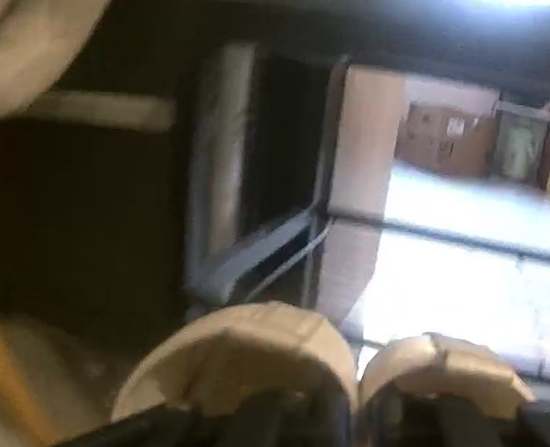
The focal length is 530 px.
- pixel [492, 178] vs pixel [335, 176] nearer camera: pixel [335, 176]
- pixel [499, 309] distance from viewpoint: 1.028 m
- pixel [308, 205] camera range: 0.641 m
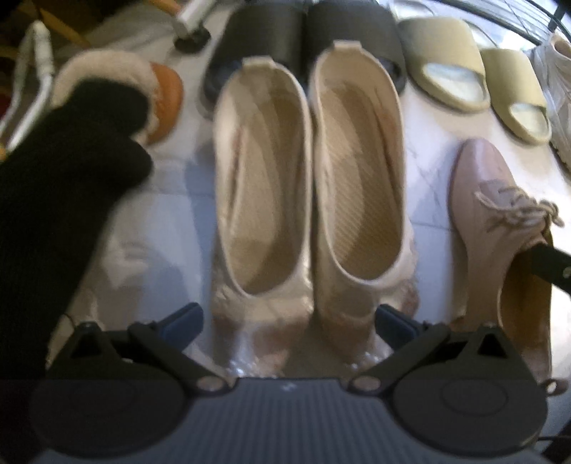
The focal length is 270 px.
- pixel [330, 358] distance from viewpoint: 0.199 m
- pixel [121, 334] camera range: 0.081 m
